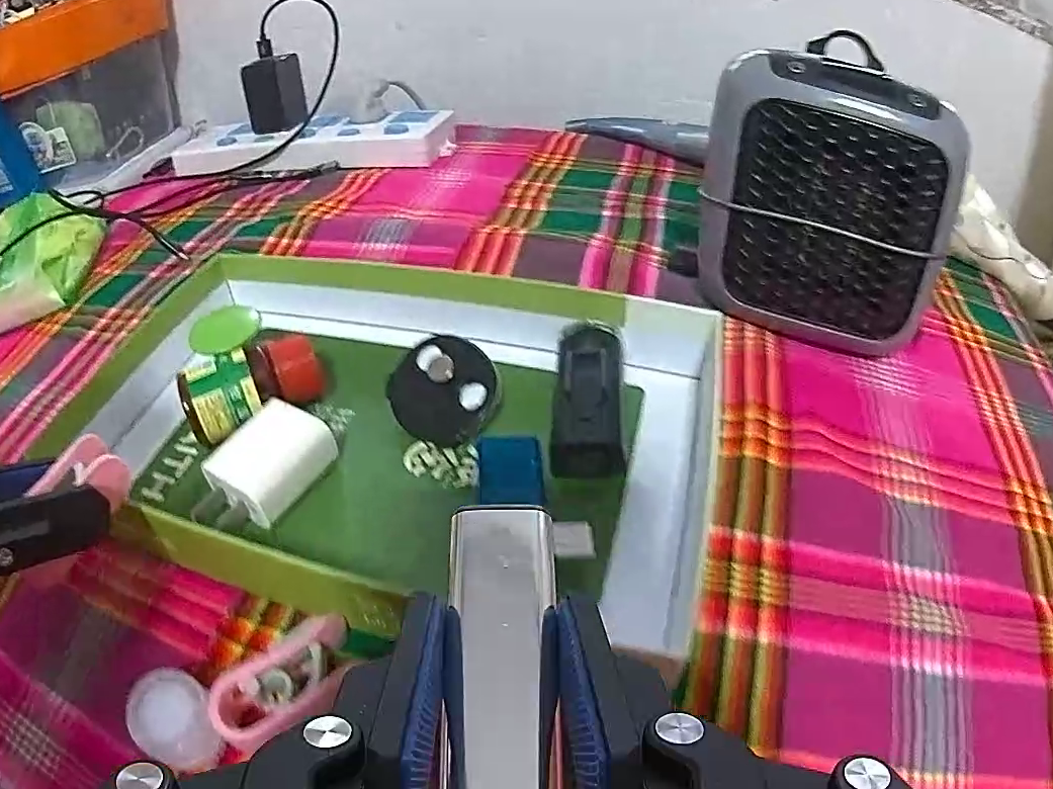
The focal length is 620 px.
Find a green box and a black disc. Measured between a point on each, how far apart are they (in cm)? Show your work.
Green box: pixel (326, 298), depth ≈ 28.0 cm
Black disc: pixel (427, 409), depth ≈ 22.8 cm
Offset in the image plane ≈ 7.9 cm
Depth offset = 28.0 - 22.8 = 5.2 cm
Straight-line distance = √(offset in the image plane² + depth offset²) = √(7.9² + 5.2²) = 9.5 cm
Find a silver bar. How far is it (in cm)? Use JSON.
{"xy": [495, 747], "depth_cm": 10.2}
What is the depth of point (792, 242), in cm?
23.4
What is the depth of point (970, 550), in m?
0.18
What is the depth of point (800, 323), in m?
0.26
